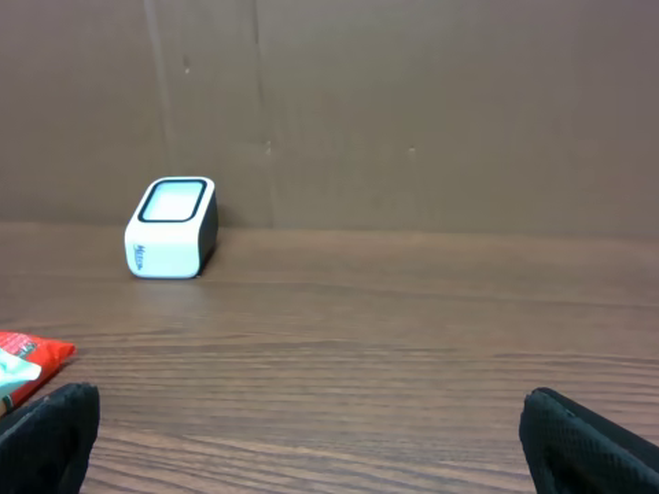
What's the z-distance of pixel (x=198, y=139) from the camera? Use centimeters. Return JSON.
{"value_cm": 62}

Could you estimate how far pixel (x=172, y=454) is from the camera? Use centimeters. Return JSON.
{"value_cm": 30}

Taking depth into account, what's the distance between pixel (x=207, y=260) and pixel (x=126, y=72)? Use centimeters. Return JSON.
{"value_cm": 28}

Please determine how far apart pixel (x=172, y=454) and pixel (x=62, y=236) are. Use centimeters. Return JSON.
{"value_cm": 48}

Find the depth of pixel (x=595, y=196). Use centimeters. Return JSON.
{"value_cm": 58}

